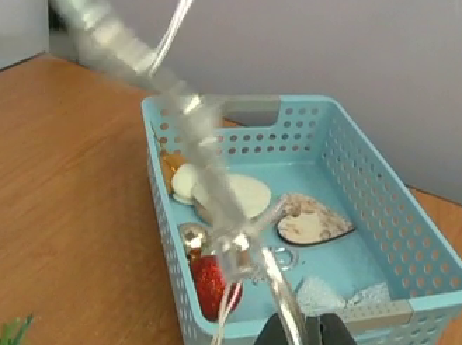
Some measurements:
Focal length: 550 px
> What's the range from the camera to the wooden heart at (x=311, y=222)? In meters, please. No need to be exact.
0.54
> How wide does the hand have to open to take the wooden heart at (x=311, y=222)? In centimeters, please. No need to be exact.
6
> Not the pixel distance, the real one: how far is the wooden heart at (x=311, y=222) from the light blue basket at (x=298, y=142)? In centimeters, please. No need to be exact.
11
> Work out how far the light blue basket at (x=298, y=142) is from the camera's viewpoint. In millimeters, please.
620
